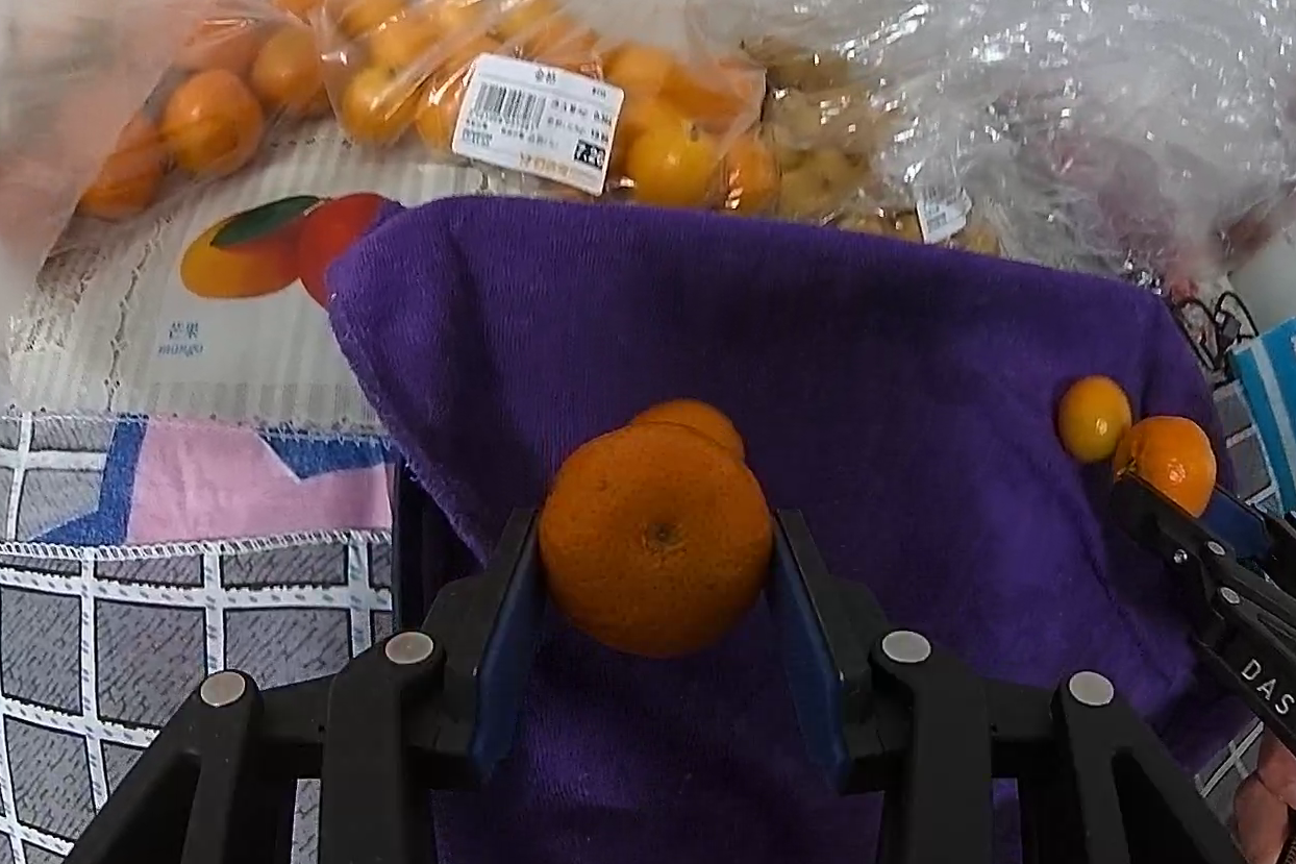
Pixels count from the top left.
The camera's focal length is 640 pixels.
Q1. Who's closer to the camera, the purple towel or the small red fruit? Return JSON.
A1. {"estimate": "purple towel"}

Q2. From this photo, how wide is the large orange @ (651, 525)? Use millimeters. Return JSON.
A2. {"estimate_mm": 40}

Q3. Please determine how far apart the large orange @ (651, 525) and the purple towel @ (656, 836) are. Use millimeters. Return JSON.
A3. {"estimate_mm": 86}

